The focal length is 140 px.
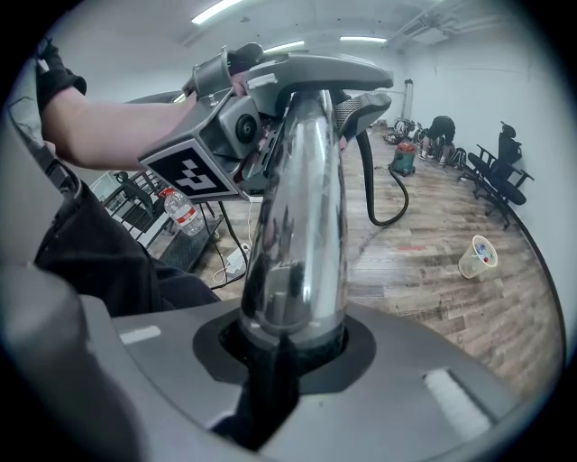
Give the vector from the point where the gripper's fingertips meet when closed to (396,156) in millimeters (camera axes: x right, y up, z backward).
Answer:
(1505, 1037, -1389)

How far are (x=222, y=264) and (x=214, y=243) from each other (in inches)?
12.37

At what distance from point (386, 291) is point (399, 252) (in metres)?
0.355

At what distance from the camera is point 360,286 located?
79.5 centimetres

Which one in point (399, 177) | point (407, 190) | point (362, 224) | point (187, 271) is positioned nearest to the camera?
point (187, 271)

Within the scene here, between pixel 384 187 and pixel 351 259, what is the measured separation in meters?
1.142

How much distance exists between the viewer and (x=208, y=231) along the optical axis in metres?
1.219

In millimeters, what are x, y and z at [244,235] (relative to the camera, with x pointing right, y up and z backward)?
(-446, -92, -1322)

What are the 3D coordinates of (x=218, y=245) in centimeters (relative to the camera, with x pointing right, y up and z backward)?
(-72.4, -19.6, -129.6)

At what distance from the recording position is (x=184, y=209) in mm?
1069

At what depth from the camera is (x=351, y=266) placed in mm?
907

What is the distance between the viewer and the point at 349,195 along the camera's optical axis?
1471mm

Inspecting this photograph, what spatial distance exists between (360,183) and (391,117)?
4.481 metres

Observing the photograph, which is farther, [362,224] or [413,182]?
[413,182]

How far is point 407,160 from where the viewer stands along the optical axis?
1.404 m

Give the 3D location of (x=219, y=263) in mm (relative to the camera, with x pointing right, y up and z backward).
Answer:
(-637, -331, -1142)

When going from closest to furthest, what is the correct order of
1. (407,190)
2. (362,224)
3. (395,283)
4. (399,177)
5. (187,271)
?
(395,283), (187,271), (362,224), (407,190), (399,177)

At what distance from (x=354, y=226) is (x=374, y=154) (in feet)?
6.621

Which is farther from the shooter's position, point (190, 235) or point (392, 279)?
point (190, 235)

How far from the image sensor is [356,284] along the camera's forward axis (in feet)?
2.657

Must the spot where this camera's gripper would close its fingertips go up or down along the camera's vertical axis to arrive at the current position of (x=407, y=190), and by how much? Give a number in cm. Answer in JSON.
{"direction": "up", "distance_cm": 49.1}

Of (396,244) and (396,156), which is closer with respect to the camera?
(396,244)

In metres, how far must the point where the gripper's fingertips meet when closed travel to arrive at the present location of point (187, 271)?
1.193

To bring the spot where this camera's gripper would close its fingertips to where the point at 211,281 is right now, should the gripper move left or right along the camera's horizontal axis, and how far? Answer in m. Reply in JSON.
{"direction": "left", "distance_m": 0.656}

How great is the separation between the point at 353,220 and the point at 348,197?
1.254ft

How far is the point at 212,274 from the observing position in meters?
1.068

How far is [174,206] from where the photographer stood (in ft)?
3.308
